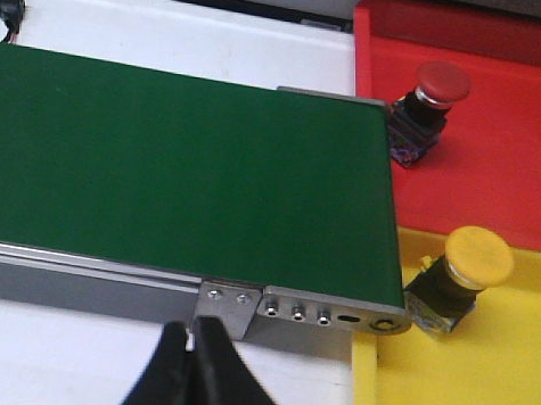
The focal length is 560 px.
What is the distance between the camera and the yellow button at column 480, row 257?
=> 31 centimeters
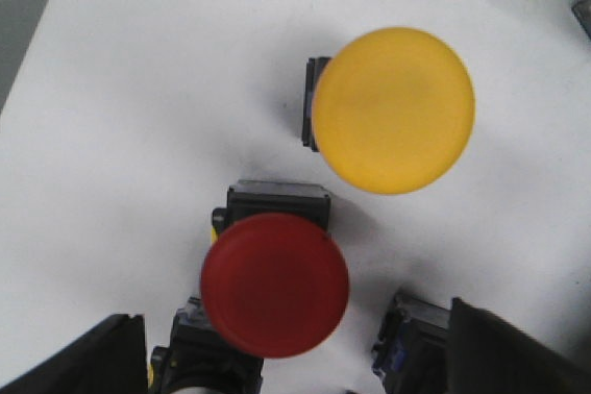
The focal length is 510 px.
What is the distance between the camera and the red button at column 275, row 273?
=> 13 centimeters
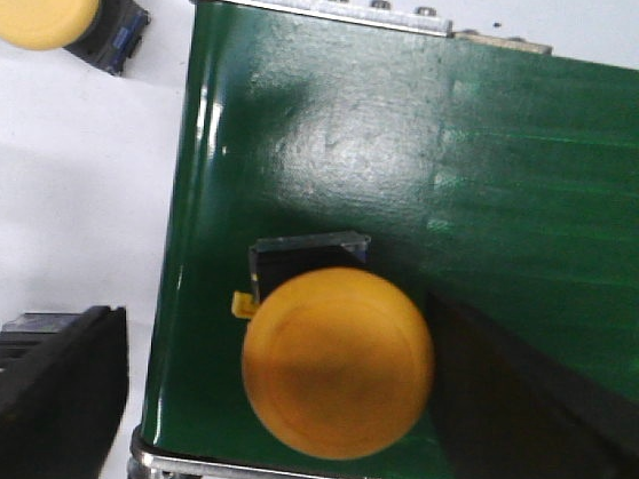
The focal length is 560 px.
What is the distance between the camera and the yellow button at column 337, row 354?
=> 11 centimeters
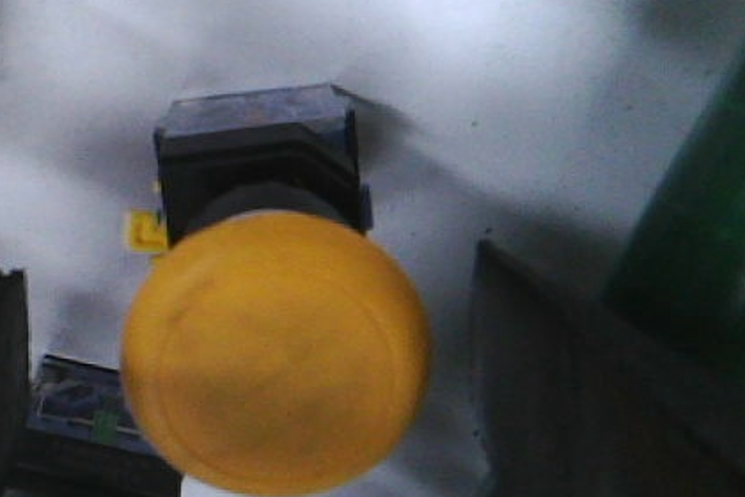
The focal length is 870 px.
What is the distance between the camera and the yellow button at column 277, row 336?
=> 10 centimeters
